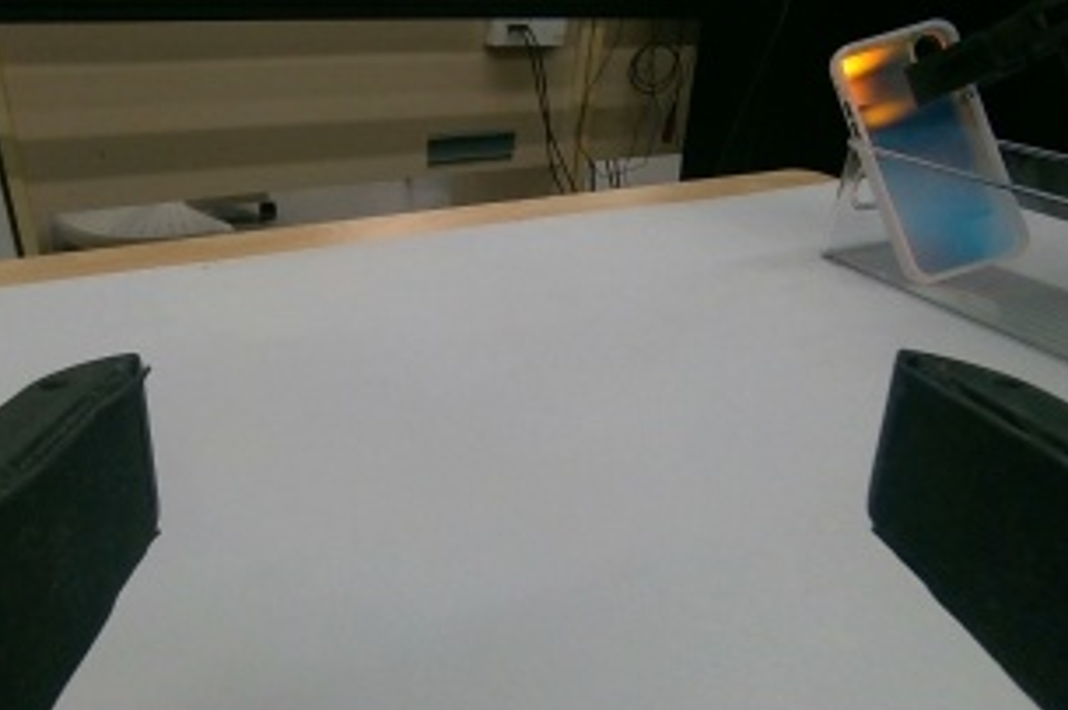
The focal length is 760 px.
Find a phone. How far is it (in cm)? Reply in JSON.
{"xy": [954, 222], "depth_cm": 41.7}
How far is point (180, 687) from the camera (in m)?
0.189
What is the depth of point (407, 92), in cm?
151.7
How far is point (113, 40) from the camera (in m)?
1.253
